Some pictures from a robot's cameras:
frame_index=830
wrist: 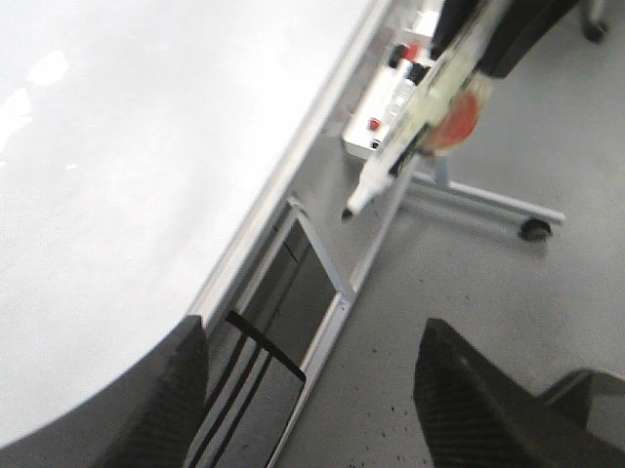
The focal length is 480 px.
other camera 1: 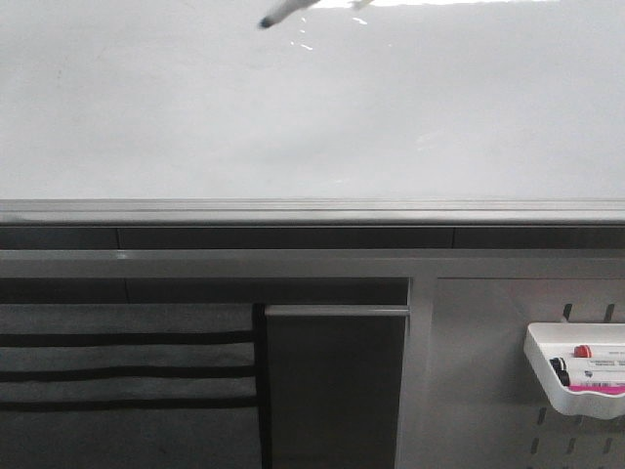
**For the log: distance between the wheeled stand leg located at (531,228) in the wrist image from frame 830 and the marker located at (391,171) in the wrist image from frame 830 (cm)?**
The distance from the wheeled stand leg located at (531,228) in the wrist image from frame 830 to the marker located at (391,171) in the wrist image from frame 830 is 107.1 cm.

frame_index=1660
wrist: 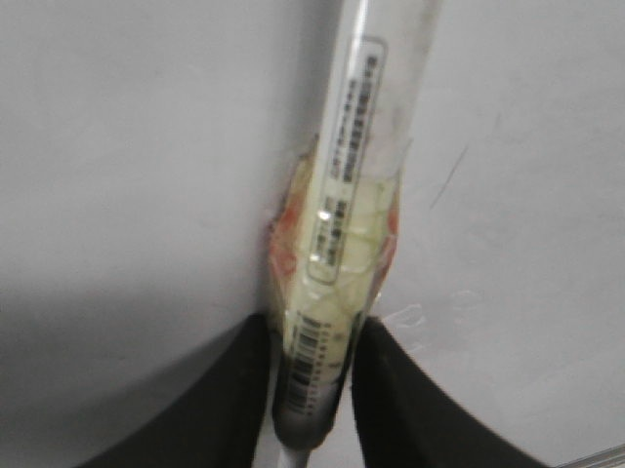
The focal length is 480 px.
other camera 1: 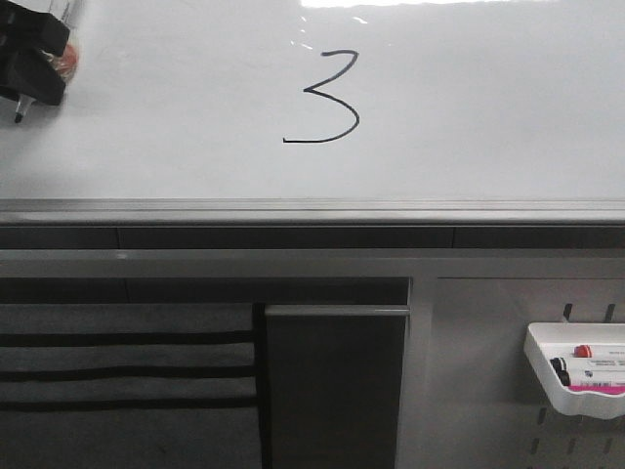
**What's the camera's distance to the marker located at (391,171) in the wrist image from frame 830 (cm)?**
The scene depth at the marker located at (391,171) in the wrist image from frame 830 is 20.4 cm.

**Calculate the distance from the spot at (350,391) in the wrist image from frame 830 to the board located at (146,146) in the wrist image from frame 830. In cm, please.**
Straight-line distance, the spot at (350,391) in the wrist image from frame 830 to the board located at (146,146) in the wrist image from frame 830: 88.9 cm.

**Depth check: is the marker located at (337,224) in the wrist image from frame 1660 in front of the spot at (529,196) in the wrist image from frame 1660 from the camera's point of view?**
yes

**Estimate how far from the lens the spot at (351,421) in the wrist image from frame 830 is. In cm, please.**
The camera sees the spot at (351,421) in the wrist image from frame 830 at a depth of 104.9 cm.

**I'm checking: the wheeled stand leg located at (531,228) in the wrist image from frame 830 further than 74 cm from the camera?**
yes

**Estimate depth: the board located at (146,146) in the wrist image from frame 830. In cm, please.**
The estimated depth of the board located at (146,146) in the wrist image from frame 830 from the camera is 34.0 cm.

